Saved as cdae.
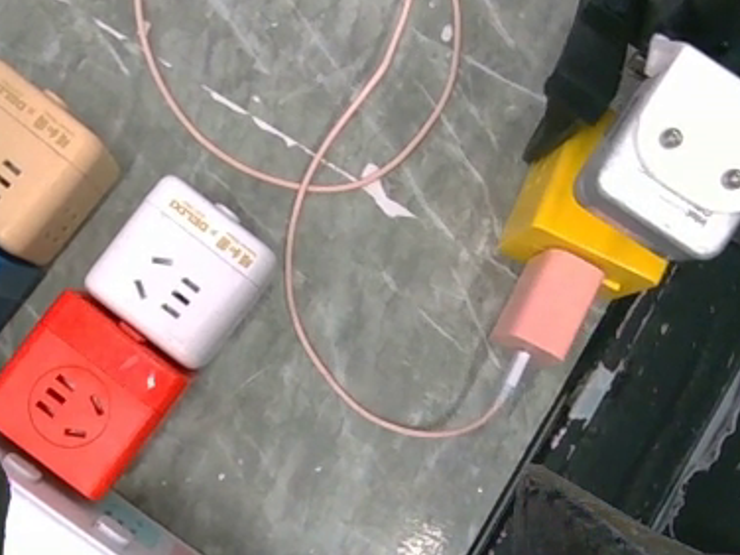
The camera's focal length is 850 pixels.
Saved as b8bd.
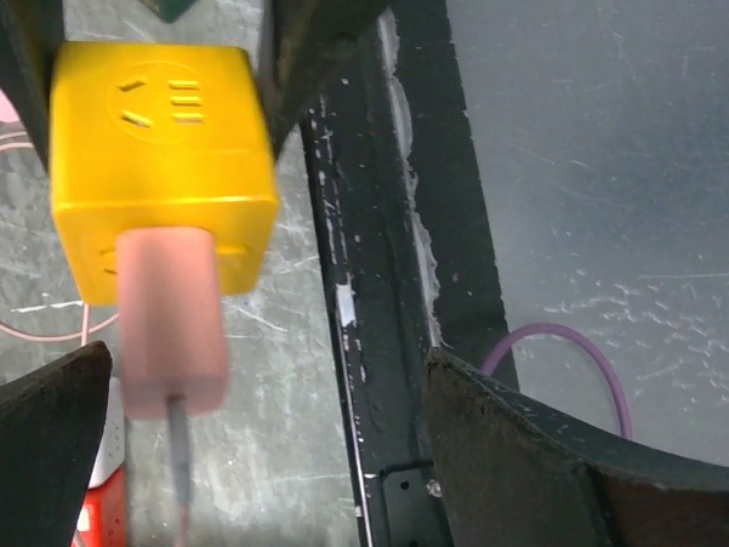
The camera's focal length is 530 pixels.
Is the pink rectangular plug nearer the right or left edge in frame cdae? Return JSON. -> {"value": "right"}
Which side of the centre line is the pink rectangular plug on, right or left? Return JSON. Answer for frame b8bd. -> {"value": "left"}
